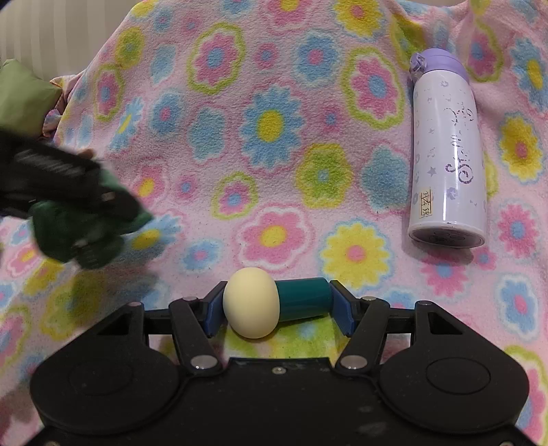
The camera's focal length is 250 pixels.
Question: What's the depth of the floral blanket located at (x=274, y=120) in this frame?
Answer: About 21.7cm

Question: If you measured straight from the point at (x=242, y=296) to the floral blanket located at (x=274, y=120) with a ruler, what would you get?
Answer: About 16.7cm

Question: Does the point at (x=438, y=86) fall at a range of less than 7cm from the camera? Return a boolean.
Answer: False

